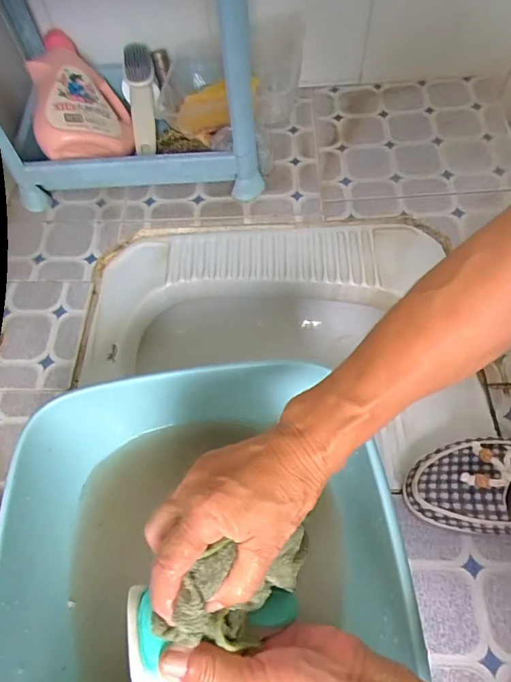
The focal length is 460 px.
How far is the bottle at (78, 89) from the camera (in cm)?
72.0
